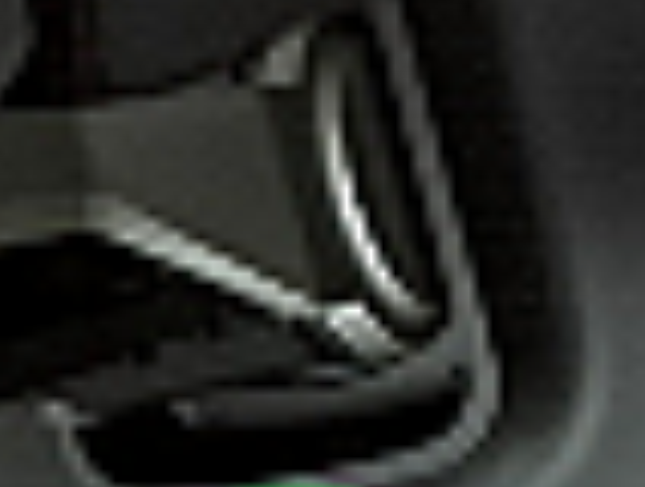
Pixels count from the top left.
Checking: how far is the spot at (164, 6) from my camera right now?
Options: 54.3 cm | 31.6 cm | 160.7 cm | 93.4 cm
54.3 cm
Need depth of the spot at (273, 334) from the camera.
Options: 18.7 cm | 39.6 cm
39.6 cm
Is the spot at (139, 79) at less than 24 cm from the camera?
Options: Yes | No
No
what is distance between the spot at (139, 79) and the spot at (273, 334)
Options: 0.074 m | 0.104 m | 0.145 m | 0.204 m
0.204 m
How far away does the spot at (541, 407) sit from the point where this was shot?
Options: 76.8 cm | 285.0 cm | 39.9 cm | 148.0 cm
39.9 cm
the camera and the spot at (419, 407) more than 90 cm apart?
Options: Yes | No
No
